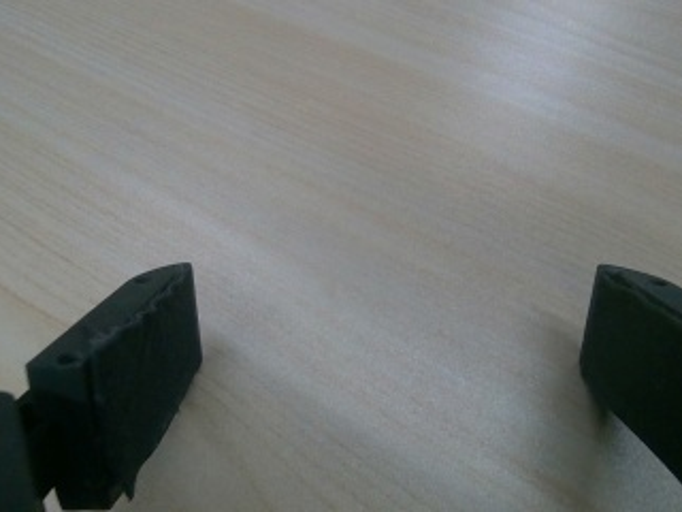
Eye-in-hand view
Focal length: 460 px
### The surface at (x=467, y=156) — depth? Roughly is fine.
13 centimeters.

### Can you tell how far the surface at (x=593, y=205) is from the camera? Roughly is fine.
12 centimeters.

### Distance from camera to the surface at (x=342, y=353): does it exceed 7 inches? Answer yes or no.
No.

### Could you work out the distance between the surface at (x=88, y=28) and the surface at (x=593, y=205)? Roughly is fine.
17 centimeters.

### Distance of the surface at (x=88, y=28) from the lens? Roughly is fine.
16 centimeters.

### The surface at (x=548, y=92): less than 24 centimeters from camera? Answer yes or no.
Yes.

